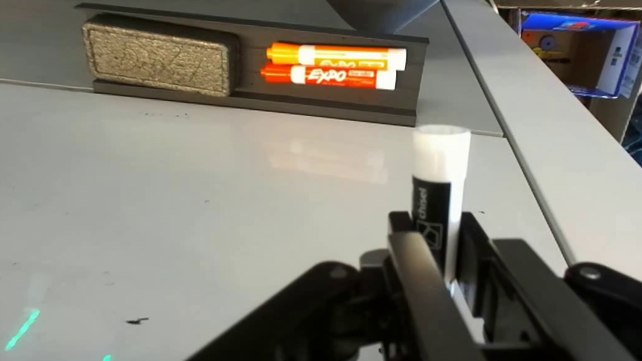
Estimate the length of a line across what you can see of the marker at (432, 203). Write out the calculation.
Physical size ~ 1.6 cm
Edges: (412, 203), (461, 203)
Size in the image = 461 - 412 = 49 px
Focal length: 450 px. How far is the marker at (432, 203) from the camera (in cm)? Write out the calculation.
Distance = focal length * physical size / size in the image = 450 * 1.6 / 49 = 14.7 cm
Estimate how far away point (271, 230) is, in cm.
28.2
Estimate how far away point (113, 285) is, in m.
0.234
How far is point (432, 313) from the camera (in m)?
0.094
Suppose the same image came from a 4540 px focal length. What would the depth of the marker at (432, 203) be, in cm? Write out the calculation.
Distance = focal length * physical size / size in the image = 4540 * 1.6 / 49 = 148.2 cm
